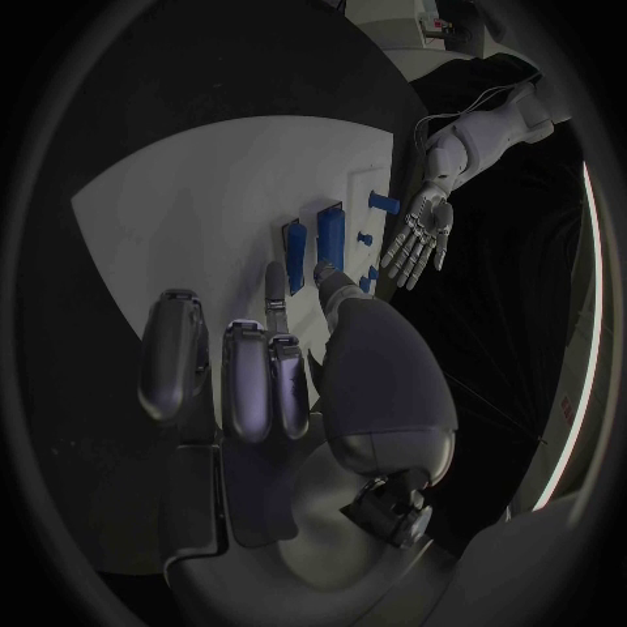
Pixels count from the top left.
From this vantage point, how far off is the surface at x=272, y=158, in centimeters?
11.7
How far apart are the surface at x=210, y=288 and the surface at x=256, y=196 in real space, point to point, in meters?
0.066
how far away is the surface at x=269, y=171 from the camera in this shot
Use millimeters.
120
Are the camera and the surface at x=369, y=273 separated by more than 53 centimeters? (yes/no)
No
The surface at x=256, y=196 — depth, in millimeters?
121
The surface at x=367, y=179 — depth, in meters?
0.223
